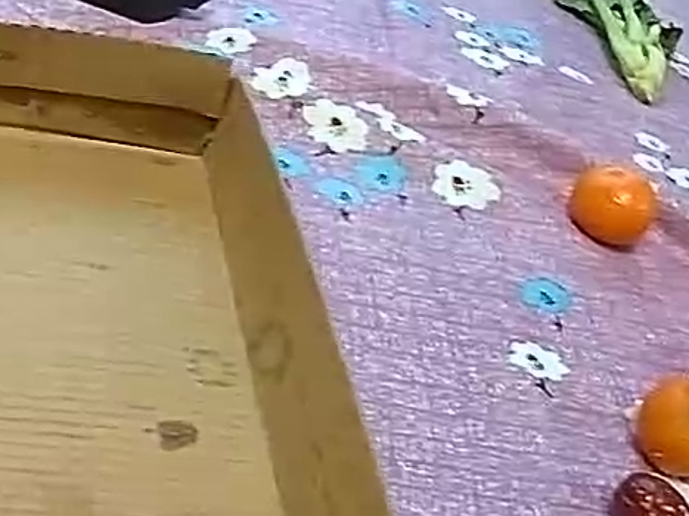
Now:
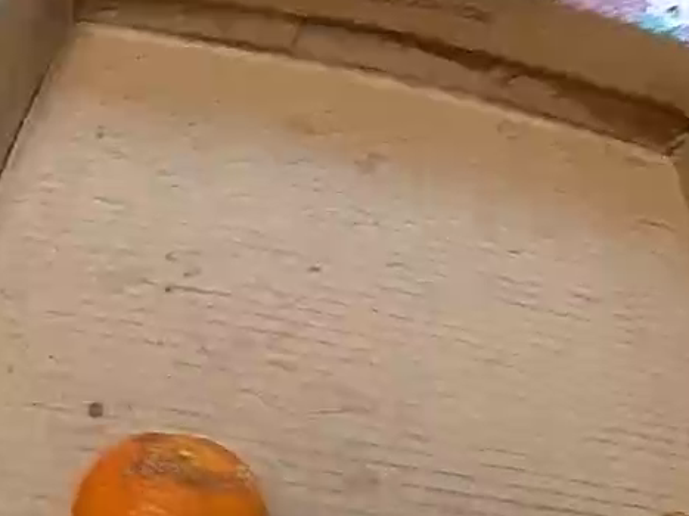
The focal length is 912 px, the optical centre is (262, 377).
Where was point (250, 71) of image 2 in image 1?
out of view
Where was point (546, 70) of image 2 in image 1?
[73, 94]
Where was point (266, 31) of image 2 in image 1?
out of view
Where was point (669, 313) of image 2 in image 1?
[178, 273]
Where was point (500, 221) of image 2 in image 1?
[24, 218]
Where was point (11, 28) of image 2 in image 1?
out of view
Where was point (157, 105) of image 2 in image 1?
out of view
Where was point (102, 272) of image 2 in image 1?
out of view
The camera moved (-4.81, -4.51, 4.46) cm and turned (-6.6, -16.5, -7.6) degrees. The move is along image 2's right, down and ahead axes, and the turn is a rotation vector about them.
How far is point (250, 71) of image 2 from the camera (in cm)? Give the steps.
Match in image 1: out of view, so can't triangulate
Depth: about 25.1 cm
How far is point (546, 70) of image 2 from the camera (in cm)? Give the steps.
Match in image 1: (73, 94)
Lens distortion: too large to triangulate
Depth: about 25.1 cm
